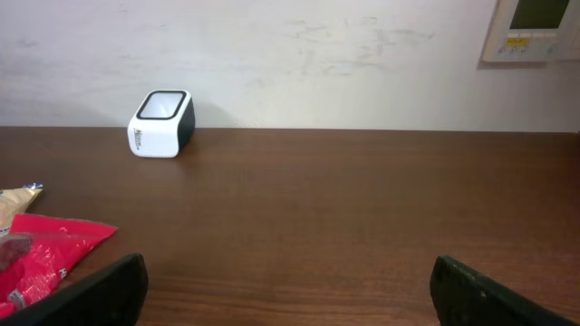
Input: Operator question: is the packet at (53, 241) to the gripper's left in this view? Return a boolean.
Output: true
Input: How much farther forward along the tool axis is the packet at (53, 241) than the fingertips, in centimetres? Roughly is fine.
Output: about 17 centimetres
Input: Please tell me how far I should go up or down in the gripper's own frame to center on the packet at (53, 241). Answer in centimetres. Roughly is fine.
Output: 13 centimetres down
